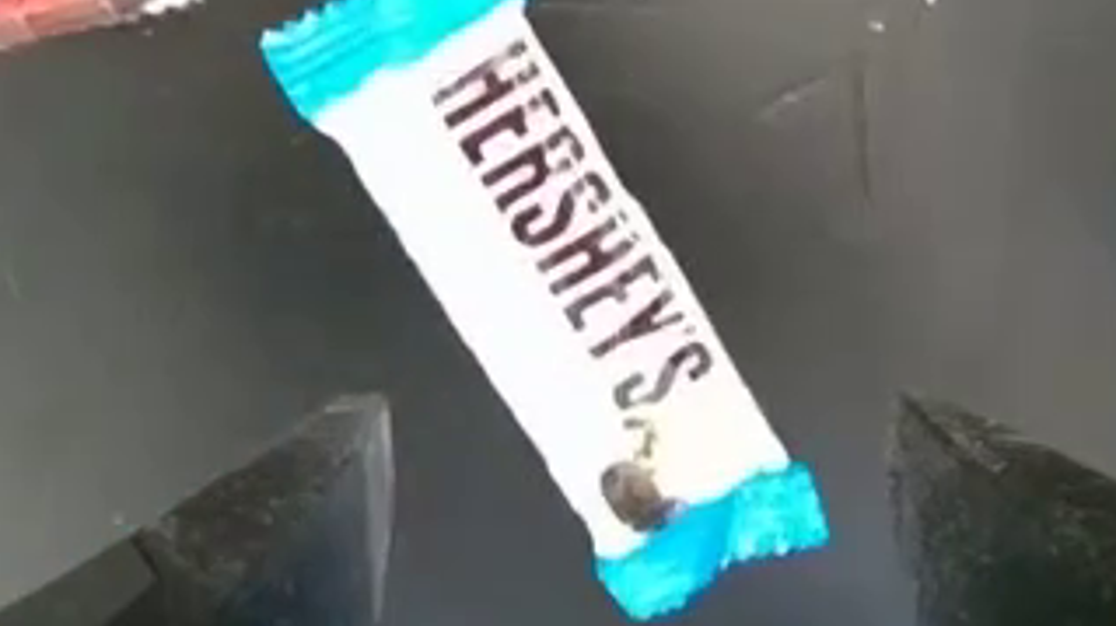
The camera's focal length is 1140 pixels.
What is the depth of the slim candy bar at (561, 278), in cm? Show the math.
True size ≈ 2.9 cm
Endpoints: (463, 335), (651, 227)
Apparent size = sqrt((651 - 463)^2 + (335 - 227)^2) = 217 px
Depth = focal length * true size / apparent size = 1140 * 2.9 / 217 = 15.2 cm
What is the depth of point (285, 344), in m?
0.156
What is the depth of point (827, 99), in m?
0.153
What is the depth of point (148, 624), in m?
0.062
